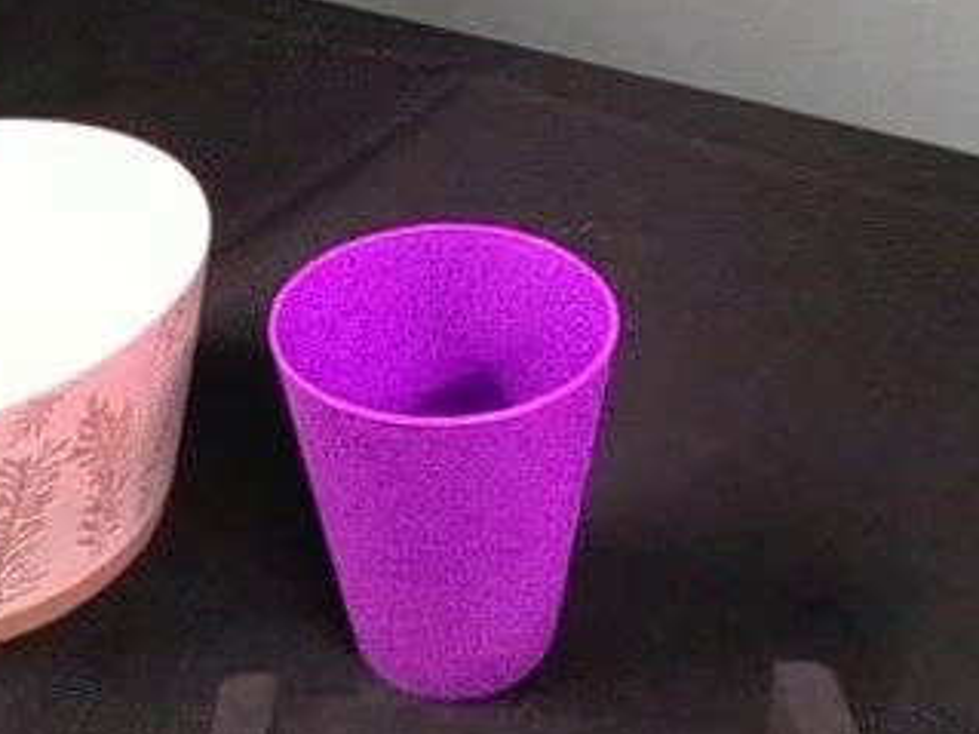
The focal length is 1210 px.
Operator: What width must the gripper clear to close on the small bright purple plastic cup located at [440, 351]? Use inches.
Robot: 2.1in.
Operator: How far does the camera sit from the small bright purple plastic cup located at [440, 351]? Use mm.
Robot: 258mm.
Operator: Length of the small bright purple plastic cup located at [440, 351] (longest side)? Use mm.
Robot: 92mm.
